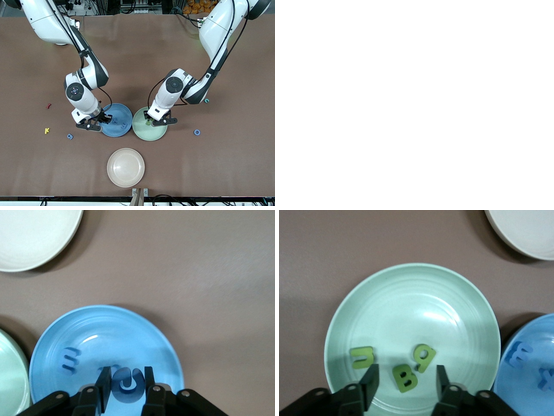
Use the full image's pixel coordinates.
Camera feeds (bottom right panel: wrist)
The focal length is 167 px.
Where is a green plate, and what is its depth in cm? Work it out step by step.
Location: (408, 300)
Edges: (325, 339), (500, 339)
Apparent size = 500 - 325 = 175 px
Actual size ≈ 19.7 cm
Distance from the camera = focal length × actual size / apparent size = 167 × 19.7 / 175 = 18.8 cm
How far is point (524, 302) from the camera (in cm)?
23.9
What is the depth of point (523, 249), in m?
0.207
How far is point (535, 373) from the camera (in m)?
0.243
